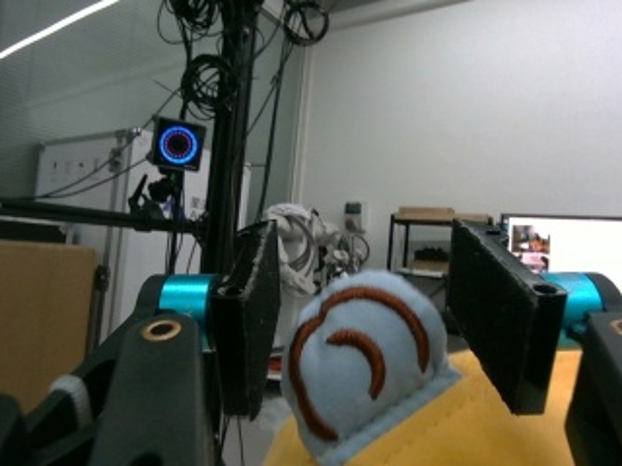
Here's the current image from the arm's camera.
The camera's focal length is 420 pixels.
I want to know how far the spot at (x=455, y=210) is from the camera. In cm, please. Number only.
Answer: 321.5
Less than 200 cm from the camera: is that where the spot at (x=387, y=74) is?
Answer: No
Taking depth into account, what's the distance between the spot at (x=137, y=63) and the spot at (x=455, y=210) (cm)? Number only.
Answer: 252.4
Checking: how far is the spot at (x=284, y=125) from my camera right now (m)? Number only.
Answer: 3.804
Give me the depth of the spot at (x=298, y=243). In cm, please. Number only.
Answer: 306.2
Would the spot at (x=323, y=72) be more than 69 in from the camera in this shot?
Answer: Yes
